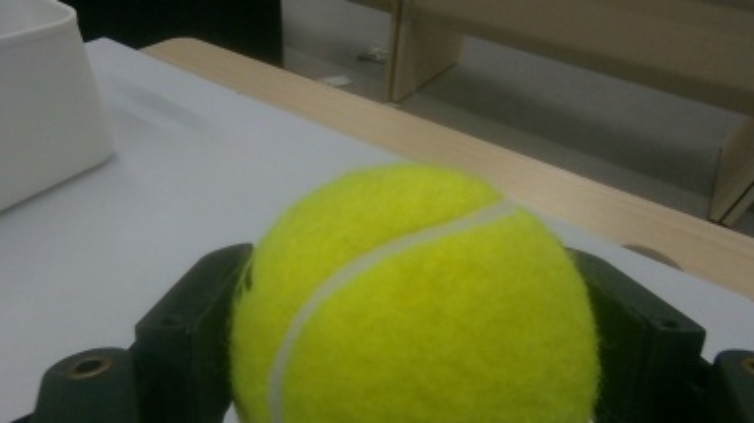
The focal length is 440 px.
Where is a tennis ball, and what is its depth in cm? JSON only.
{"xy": [416, 365], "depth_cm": 6.0}
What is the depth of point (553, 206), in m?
0.335
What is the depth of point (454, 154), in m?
0.374
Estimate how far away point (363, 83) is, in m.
1.891
